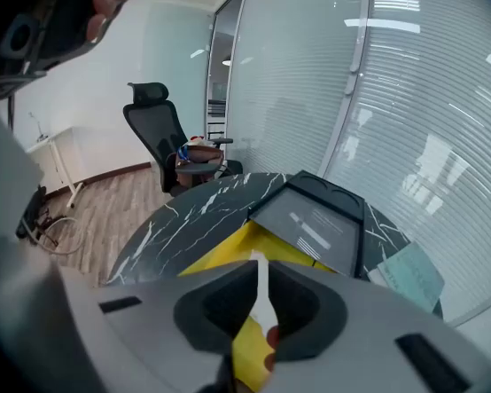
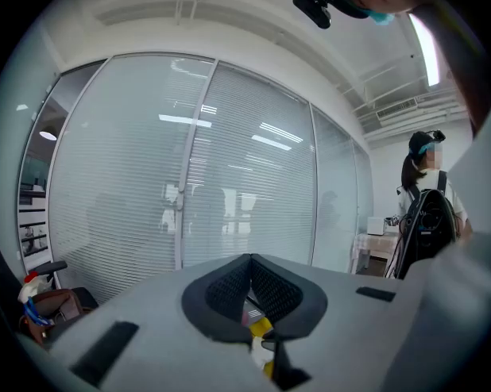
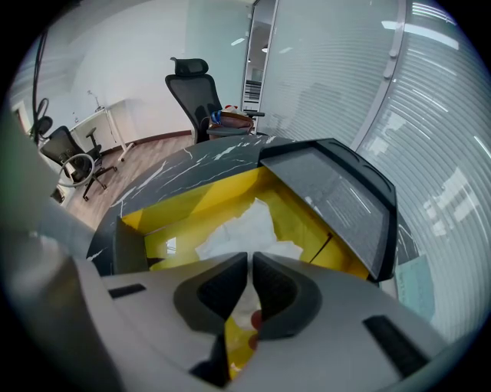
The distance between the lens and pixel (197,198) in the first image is 34 cm.
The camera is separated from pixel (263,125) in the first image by 79 cm.
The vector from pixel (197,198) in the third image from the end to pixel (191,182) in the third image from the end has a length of 40 cm.
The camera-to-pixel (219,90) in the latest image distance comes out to 131 cm.
